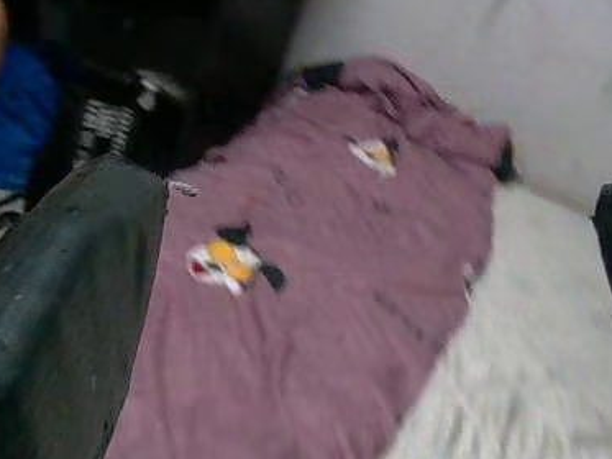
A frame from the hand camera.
Query: Point 79,236 and point 256,163: which is further from the camera?
Result: point 256,163
Query: Please report the distance between the lens and point 214,200. Measure in inches. Number only.
Result: 34.9
Query: Point 333,161 is less than 70 inches from camera, true?
Result: Yes
Query: Report the depth value at point 383,200. Measure in inches. Number only.
Result: 39.8
Query: how far is it point 161,387 to point 256,163
Measure in inches. Number only.
Result: 18.6
Query: i need the depth for point 337,392
Measure in inches. Number only.
Result: 25.1
